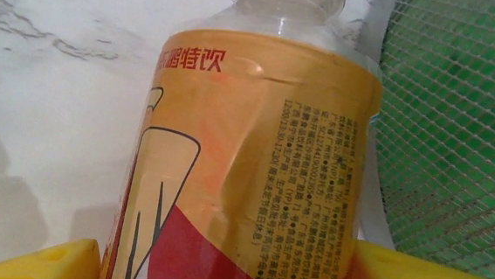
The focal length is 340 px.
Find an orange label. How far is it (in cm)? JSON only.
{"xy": [237, 215], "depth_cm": 6.3}
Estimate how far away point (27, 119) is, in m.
0.105
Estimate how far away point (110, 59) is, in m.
0.111
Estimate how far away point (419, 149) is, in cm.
9.7
